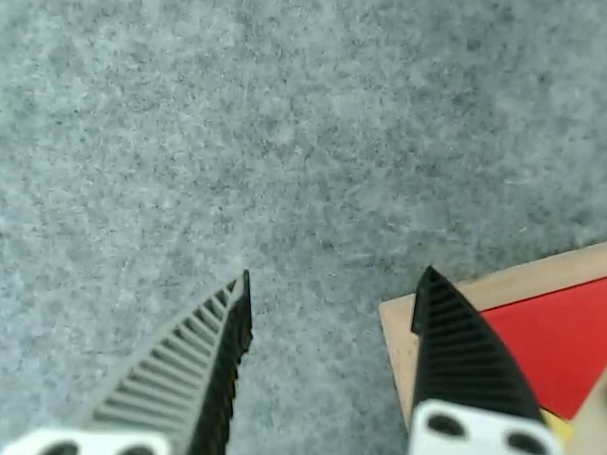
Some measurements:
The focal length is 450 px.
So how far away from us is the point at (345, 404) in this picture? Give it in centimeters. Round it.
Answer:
17 cm
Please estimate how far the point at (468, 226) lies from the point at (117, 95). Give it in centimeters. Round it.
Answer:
13 cm
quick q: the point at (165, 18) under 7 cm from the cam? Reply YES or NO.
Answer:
NO
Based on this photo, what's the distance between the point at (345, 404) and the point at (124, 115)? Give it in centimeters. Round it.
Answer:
13 cm
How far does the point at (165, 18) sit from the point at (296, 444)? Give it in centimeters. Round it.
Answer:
16 cm
